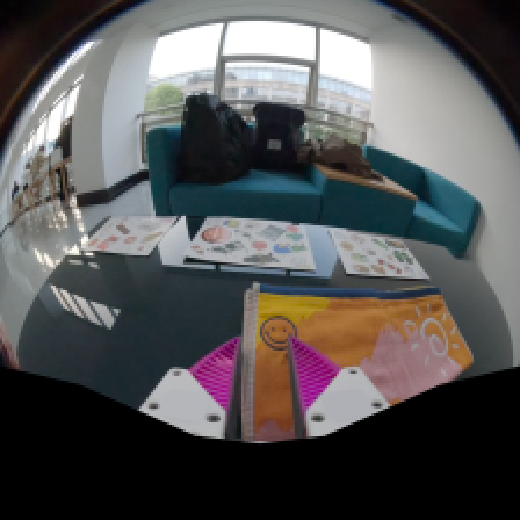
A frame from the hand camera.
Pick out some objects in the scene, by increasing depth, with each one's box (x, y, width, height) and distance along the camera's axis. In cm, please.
1. orange fabric pouch: [241, 283, 233, 158], 18.6 cm
2. white sticker sheet: [81, 216, 95, 39], 35.3 cm
3. white sticker sheet: [186, 218, 130, 54], 35.6 cm
4. white sticker sheet: [330, 228, 99, 51], 35.9 cm
5. black bag: [179, 93, 72, 90], 63.7 cm
6. brown jacket: [297, 135, 86, 46], 71.2 cm
7. teal sofa: [146, 125, 328, 130], 71.4 cm
8. black bag: [253, 102, 53, 67], 95.6 cm

